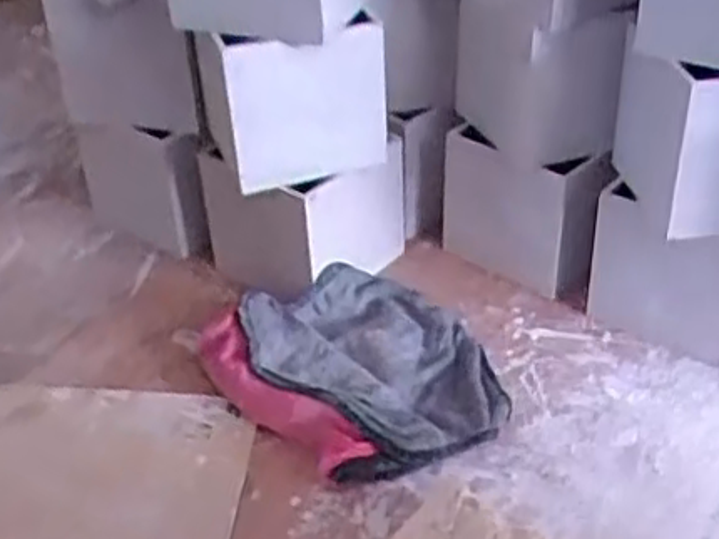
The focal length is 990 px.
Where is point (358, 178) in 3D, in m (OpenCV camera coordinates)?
(0.000, -0.068, 0.741)

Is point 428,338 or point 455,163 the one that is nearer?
point 428,338

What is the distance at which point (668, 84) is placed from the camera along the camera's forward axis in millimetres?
618

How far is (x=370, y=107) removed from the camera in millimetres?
721

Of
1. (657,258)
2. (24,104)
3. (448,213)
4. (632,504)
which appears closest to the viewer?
(632,504)

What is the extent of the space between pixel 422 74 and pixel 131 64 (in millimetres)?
261

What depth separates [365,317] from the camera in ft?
2.47

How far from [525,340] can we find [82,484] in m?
0.33

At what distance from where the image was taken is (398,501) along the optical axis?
60.4 cm

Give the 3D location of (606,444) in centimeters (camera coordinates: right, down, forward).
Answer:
(16.2, 11.5, 63.9)

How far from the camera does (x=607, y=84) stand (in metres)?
0.74

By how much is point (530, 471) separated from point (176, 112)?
0.39m

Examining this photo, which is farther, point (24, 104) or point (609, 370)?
point (24, 104)

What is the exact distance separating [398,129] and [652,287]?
242mm

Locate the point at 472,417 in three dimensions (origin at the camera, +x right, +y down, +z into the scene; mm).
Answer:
(75, 99, 656)

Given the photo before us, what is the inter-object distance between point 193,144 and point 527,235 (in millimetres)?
281

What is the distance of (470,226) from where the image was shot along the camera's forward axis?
84.7cm

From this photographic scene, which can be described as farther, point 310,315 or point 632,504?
point 310,315

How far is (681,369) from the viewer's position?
2.264ft

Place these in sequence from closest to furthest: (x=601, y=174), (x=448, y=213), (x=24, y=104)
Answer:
(x=601, y=174) → (x=448, y=213) → (x=24, y=104)

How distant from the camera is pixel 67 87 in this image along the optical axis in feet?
2.77

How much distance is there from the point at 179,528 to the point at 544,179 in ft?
1.19

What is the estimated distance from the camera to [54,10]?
0.81 m
